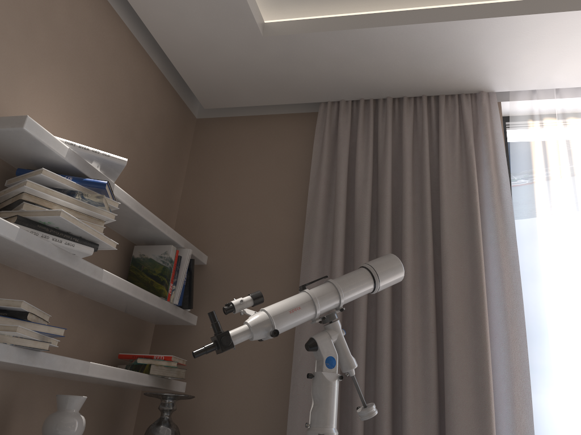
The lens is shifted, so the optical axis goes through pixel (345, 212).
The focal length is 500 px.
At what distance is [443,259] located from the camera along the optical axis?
91.1 inches

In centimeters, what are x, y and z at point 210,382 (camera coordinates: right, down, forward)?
(-66, 83, 244)

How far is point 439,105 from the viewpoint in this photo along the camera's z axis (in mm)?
2747

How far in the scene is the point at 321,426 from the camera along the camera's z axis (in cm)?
156

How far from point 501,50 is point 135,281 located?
6.75 ft

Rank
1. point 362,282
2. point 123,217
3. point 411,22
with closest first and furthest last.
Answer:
point 362,282, point 123,217, point 411,22

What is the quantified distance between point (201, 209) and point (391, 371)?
4.64 ft

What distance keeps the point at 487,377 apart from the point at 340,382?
0.63 metres

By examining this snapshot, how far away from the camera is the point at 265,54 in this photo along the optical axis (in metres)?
2.55

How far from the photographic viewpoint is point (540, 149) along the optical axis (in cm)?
261

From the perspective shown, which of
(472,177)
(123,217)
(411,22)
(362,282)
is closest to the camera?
(362,282)

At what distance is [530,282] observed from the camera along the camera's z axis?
232 cm

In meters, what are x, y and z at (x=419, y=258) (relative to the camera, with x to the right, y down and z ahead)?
(0.36, 0.22, 2.40)

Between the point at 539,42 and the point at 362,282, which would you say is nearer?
the point at 362,282

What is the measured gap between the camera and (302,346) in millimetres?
2323

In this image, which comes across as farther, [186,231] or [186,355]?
[186,231]

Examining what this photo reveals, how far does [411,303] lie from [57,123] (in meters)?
1.64

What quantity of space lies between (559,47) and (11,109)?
91.7 inches

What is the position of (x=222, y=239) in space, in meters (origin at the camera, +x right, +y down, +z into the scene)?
(-0.67, 0.15, 2.74)

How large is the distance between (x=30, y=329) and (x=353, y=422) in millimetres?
1260

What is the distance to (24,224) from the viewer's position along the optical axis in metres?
1.55

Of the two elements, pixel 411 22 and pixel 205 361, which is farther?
pixel 205 361

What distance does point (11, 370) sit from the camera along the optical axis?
5.61 ft
